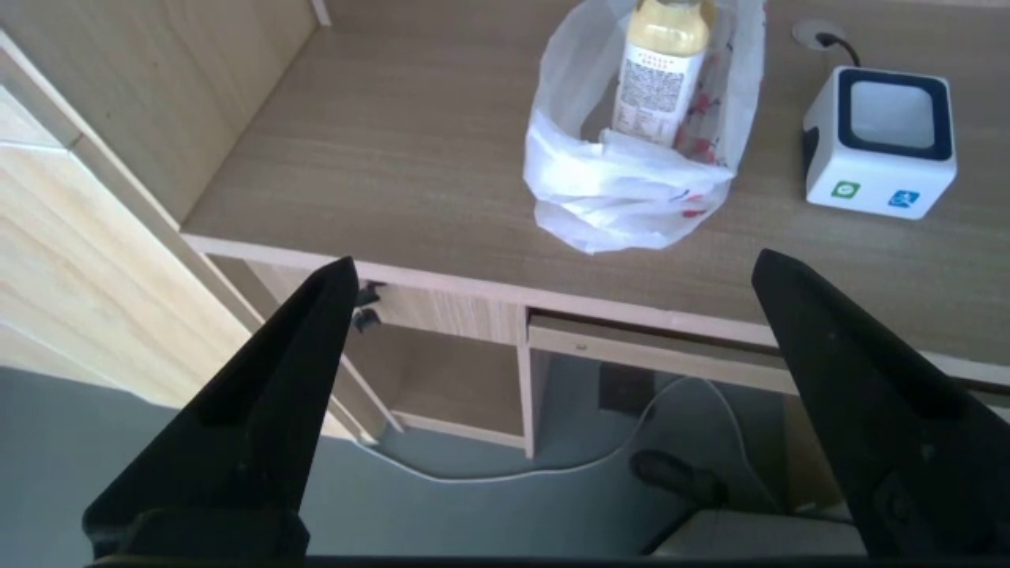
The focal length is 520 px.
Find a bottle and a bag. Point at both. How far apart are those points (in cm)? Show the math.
Bottle: at (668, 29), depth ≈ 34.6 cm
Bag: at (628, 191), depth ≈ 36.1 cm
Difference across the image ≈ 11.0 cm
Depth difference = 36.1 − 34.6 = 1.5 cm
Straight-line distance = √(difference across the image² + depth difference²) = √(11.0² + 1.5²) = 11.1 cm
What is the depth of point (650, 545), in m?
0.893
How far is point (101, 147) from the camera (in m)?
0.359
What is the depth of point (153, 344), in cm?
67.4
